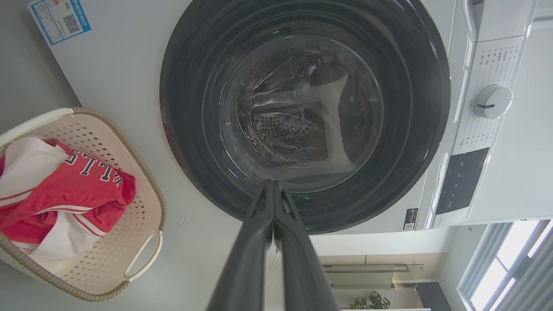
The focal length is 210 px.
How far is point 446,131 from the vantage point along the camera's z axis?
308 mm

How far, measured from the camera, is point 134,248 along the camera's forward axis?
0.38 metres

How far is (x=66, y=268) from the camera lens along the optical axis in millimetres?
329
